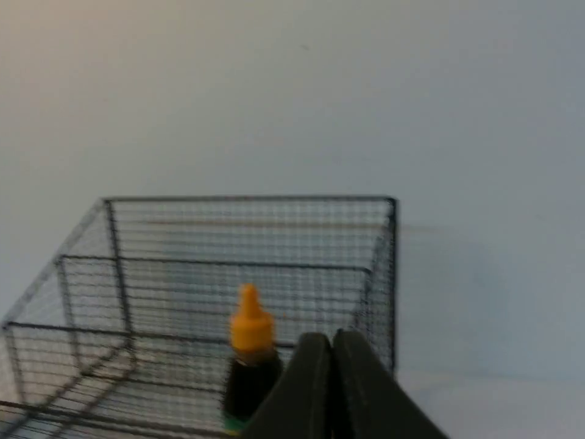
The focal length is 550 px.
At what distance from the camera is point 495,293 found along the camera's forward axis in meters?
0.588

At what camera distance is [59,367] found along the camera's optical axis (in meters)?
0.767

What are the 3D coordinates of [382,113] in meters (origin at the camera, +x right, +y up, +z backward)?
(0.092, 0.109, -0.566)

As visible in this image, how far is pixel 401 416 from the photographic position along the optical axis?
0.262ft

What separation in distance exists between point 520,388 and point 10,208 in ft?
2.309

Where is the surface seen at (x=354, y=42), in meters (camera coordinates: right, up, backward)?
(0.062, 0.176, -0.555)

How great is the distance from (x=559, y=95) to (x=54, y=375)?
2.271 ft

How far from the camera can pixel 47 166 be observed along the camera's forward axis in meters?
0.749

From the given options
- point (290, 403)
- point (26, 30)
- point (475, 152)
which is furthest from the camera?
point (26, 30)

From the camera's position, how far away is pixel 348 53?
56.0 cm

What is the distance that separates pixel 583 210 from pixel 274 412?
0.530 meters

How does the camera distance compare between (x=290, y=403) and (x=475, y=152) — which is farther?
(x=475, y=152)

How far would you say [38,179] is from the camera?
0.763 meters

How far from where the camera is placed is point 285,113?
0.605 metres

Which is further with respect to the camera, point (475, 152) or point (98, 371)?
point (98, 371)

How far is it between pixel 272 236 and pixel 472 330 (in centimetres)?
25.3

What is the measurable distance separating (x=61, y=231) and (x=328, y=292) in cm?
39.0

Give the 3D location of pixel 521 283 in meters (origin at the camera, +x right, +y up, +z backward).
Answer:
(0.241, -0.068, -0.574)

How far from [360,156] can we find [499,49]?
17.0 cm

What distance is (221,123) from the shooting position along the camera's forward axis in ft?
2.090

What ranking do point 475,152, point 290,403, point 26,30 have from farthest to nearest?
point 26,30, point 475,152, point 290,403

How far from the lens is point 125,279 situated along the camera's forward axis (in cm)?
75.4

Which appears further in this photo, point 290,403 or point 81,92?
point 81,92
